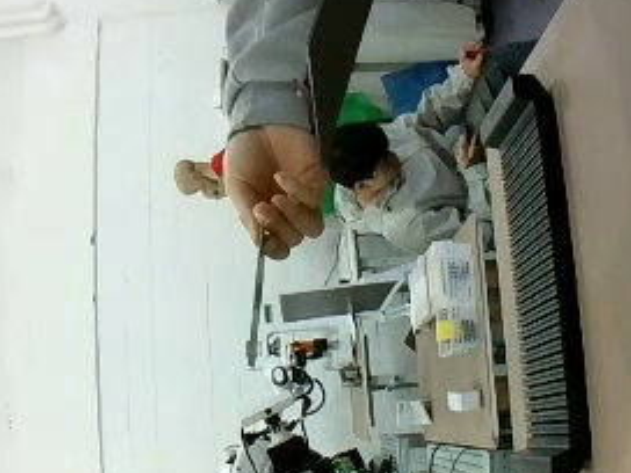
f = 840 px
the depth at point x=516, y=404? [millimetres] 1140 mm.
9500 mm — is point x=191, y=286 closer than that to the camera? Yes.
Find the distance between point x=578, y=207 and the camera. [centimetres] 89 cm.
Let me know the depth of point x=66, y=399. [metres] 5.27 m.
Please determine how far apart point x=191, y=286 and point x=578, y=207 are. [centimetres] 476 cm.
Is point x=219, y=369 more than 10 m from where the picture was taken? No.
